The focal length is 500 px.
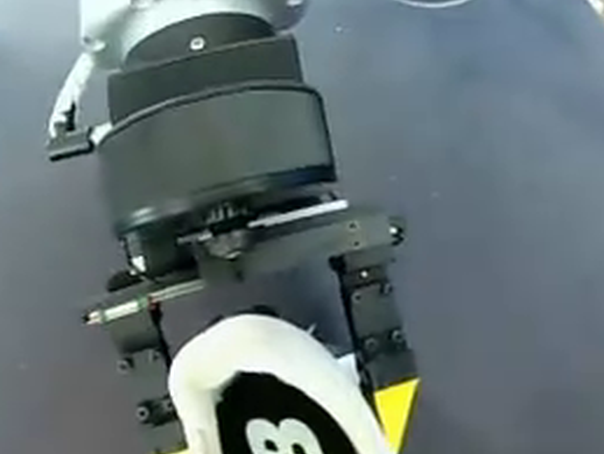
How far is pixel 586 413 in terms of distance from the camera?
0.226 metres

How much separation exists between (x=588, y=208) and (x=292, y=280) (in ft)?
0.636

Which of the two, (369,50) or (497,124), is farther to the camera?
(369,50)

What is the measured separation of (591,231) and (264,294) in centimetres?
20.5

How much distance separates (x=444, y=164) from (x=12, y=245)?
0.946ft

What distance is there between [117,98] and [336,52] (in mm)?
227

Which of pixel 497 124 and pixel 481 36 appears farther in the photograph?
pixel 481 36

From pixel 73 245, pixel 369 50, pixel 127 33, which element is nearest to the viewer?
pixel 127 33

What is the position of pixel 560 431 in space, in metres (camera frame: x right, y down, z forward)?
(0.139, 0.108, 0.223)

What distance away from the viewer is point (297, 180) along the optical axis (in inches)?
5.08

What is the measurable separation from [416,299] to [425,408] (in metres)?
0.060

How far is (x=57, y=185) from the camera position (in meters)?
0.315

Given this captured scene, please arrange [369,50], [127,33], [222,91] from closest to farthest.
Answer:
[222,91], [127,33], [369,50]

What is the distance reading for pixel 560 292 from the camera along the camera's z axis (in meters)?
0.259

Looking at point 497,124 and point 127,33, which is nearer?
point 127,33

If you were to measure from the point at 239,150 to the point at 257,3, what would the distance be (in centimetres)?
8.0

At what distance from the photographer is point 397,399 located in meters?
0.192

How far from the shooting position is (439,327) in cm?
25.4

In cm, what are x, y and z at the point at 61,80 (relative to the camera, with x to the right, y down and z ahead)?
(-20.0, -13.1, 36.2)

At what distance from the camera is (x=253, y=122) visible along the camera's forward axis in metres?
0.127

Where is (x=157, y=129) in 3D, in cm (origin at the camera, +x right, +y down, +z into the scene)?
(-3.8, -2.7, 12.4)

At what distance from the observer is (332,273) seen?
27.1 centimetres

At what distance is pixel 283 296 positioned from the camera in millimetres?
267
